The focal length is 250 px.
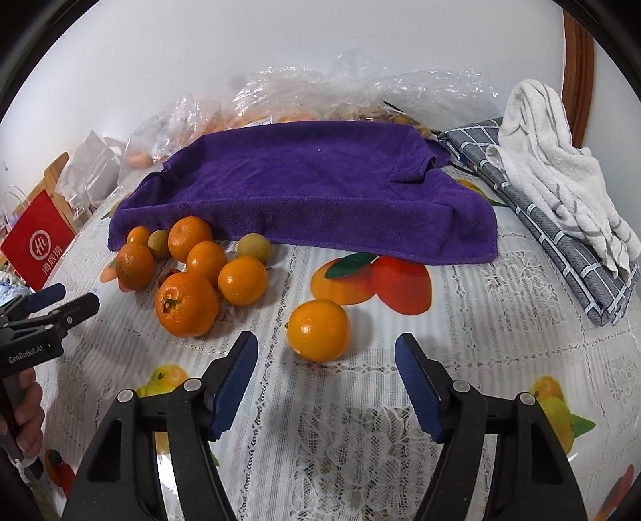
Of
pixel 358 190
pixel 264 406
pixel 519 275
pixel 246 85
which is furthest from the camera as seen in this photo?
pixel 246 85

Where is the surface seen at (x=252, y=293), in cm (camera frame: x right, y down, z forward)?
(-4.5, 1.3, 14.8)

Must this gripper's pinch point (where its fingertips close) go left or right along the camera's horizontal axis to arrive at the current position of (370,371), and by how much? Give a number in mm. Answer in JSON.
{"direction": "right", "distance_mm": 24}

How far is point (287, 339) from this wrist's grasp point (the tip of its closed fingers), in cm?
2.2

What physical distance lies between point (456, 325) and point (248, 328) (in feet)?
0.44

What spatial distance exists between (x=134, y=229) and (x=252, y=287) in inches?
6.21

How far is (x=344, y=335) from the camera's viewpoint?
123 mm

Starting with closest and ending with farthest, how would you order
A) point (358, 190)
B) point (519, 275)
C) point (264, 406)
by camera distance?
point (264, 406)
point (519, 275)
point (358, 190)

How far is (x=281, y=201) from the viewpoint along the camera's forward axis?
6.75 inches

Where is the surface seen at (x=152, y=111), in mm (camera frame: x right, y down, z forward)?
(-421, -395, 392)

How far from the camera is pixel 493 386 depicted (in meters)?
0.11

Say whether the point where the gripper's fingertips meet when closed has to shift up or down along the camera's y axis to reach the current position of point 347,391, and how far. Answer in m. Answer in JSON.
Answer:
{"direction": "down", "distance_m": 0.027}

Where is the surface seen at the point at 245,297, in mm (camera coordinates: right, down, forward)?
(-49, 15, 147)

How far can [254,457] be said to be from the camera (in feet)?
0.32

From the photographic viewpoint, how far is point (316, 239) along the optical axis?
0.19 m

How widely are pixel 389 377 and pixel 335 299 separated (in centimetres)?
6.1

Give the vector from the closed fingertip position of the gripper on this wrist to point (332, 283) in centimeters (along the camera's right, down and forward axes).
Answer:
(0.4, -2.9, 3.8)

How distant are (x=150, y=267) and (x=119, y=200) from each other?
0.26 meters

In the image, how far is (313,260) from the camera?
18.2cm

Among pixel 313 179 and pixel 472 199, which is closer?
pixel 472 199

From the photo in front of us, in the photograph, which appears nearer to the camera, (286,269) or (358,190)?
(286,269)

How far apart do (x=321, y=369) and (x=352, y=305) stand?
46mm

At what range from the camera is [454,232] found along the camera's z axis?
162 millimetres

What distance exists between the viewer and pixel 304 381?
0.414 feet

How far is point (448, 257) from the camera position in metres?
0.17

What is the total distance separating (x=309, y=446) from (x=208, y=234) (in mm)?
168
